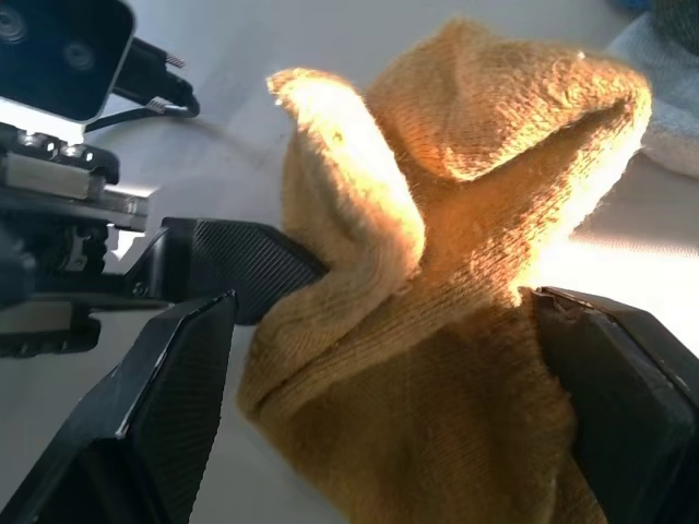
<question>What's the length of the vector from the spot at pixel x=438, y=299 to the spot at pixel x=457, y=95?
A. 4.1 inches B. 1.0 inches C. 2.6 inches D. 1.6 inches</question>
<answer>D. 1.6 inches</answer>
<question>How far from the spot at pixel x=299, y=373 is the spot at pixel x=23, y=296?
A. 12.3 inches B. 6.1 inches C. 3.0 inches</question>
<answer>C. 3.0 inches</answer>
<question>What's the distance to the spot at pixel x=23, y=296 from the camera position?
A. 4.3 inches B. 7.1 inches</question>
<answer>A. 4.3 inches</answer>
